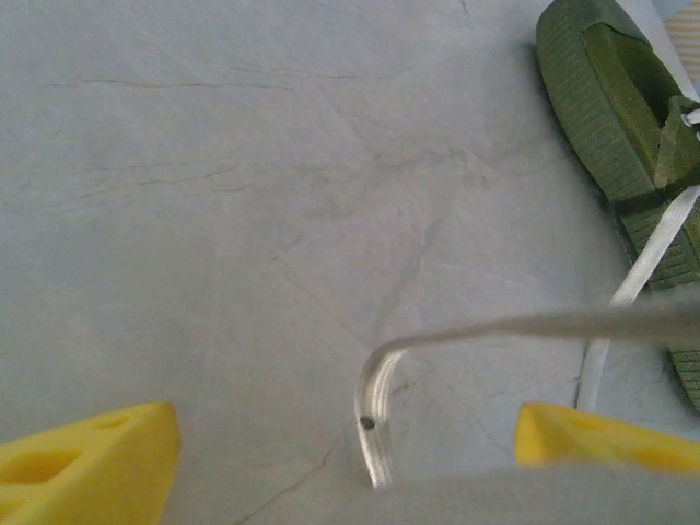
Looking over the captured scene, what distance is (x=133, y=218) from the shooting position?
0.11 meters

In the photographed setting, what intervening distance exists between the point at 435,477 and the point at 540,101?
0.22 metres

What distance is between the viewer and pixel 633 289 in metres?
0.20

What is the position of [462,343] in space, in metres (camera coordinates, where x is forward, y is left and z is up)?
(0.156, -0.043, -0.029)

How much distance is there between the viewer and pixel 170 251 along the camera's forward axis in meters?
0.11

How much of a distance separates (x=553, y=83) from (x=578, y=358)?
15.3cm

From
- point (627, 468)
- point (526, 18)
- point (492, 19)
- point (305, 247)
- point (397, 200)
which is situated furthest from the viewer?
point (526, 18)

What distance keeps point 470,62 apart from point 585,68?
2.44 inches

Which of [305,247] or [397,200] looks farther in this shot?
[397,200]

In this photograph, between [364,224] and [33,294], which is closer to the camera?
[33,294]

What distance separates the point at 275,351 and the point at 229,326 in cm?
1.4

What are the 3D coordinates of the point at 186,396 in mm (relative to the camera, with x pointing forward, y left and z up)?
(103, 38, -32)

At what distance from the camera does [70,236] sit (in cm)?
10.1

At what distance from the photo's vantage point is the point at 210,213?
0.400 feet

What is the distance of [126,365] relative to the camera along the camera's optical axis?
9.9cm

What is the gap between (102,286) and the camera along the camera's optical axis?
101mm

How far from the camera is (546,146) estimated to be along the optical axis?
0.24 meters

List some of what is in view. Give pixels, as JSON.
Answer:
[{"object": "loose lace", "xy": [525, 324]}]
